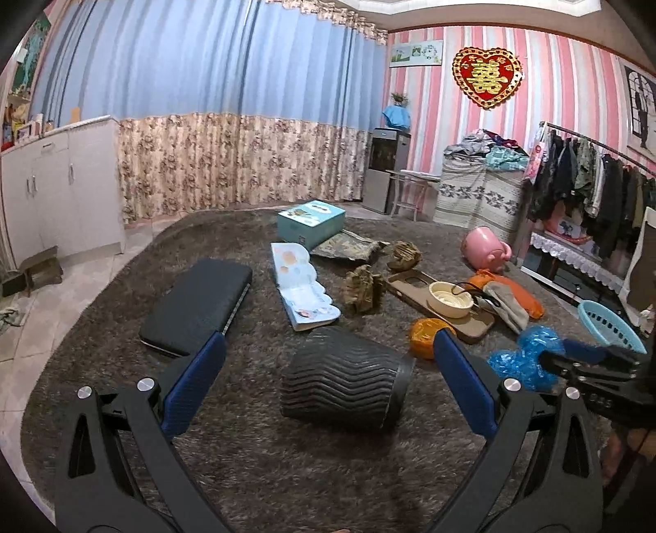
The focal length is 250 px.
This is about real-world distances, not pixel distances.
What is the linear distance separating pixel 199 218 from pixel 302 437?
456mm

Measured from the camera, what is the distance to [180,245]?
0.358 meters

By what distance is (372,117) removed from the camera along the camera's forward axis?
282.2 centimetres

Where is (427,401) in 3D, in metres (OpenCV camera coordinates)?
(0.080, 0.113, 0.171)

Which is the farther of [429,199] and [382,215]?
[382,215]

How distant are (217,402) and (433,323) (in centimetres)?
20.4

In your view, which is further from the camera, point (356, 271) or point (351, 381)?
point (356, 271)

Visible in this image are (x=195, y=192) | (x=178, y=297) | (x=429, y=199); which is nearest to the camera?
(x=178, y=297)

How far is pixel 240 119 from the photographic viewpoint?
2.005m

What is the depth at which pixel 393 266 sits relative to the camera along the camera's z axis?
36.9 centimetres

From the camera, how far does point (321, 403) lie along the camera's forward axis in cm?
13.0

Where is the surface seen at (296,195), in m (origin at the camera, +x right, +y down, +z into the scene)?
(-0.360, -0.731, 2.774)

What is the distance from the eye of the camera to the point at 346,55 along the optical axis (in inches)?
87.92

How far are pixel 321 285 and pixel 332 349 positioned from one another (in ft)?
0.559

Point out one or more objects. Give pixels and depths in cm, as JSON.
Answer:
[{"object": "dark shaggy rug", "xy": [254, 459], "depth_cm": 11.9}, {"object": "black ribbed cup", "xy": [345, 381], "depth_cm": 13.4}]

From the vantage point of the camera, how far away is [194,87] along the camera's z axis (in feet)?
5.172

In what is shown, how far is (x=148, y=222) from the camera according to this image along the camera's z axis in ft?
6.072

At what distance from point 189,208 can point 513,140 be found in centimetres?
309.4
